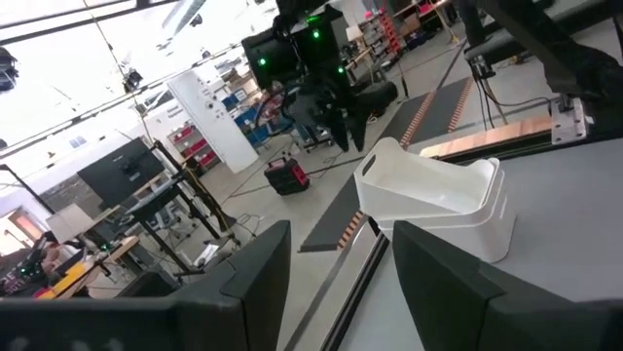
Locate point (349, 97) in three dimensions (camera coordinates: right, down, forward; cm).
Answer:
(5.2, -11.7, 46.1)

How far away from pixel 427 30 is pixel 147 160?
15.794ft

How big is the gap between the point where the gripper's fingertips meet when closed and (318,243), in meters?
2.43

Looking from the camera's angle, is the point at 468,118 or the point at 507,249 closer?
the point at 507,249

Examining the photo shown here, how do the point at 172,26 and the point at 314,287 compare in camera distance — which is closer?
the point at 314,287

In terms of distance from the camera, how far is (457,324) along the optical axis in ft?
0.22

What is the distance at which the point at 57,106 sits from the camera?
165.21 inches

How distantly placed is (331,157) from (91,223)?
2.64 meters

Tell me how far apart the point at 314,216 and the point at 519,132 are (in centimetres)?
231.4

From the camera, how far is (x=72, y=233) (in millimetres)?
2463

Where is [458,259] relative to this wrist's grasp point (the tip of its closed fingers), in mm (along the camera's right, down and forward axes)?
(24, 0, -35)

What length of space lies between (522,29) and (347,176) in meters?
2.88

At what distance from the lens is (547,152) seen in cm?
60.9

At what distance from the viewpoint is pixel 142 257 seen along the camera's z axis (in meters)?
2.83

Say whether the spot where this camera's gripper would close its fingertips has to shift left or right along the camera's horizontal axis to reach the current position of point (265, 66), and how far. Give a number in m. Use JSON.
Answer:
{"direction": "left", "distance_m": 0.081}

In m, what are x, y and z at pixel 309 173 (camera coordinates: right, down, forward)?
(-0.066, -0.068, 4.076)

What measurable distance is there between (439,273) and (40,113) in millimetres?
5480

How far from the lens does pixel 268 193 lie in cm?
431.9

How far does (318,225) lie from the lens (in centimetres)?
275.6

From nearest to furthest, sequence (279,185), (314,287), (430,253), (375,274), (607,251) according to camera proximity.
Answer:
1. (430,253)
2. (607,251)
3. (375,274)
4. (314,287)
5. (279,185)

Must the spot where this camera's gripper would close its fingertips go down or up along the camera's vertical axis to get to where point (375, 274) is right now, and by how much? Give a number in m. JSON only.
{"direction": "down", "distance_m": 0.161}

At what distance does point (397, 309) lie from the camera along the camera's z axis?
1.623 feet

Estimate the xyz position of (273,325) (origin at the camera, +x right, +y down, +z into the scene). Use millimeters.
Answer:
(-11, 38, 80)

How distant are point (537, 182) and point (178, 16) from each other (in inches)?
205.19

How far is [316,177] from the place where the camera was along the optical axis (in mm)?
3810

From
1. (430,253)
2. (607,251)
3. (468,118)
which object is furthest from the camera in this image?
(468,118)

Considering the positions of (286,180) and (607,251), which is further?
(286,180)
